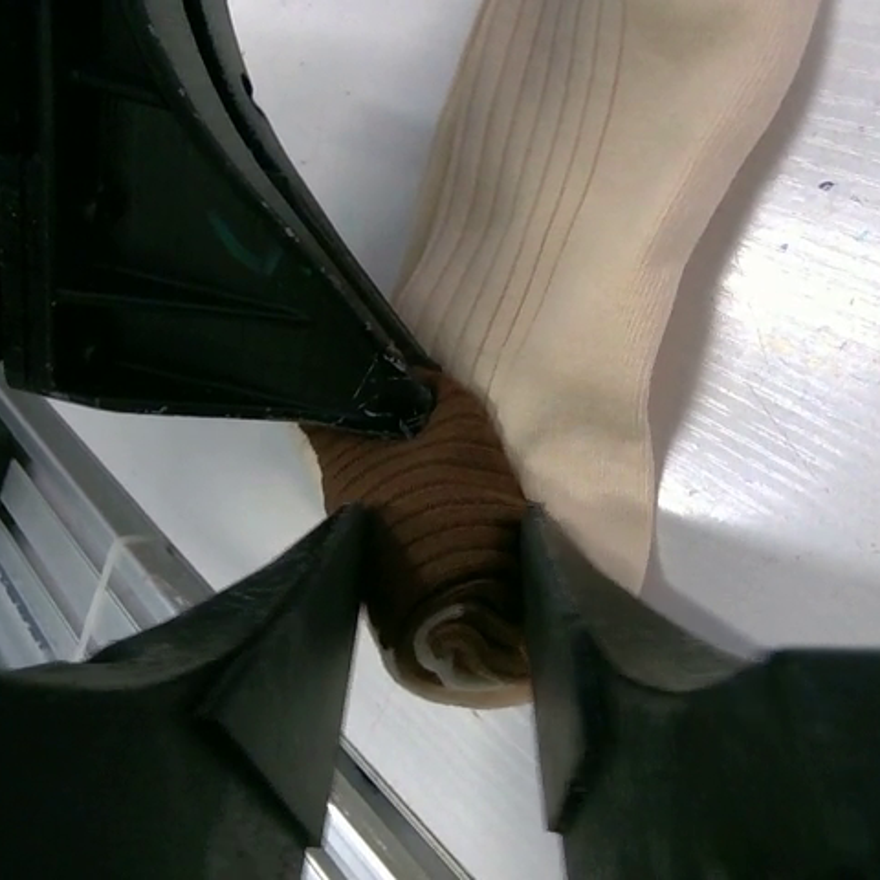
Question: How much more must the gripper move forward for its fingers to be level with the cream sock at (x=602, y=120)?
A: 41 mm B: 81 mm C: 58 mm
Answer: B

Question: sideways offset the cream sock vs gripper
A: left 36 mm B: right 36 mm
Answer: B

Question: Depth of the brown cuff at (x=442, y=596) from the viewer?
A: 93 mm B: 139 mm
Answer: B

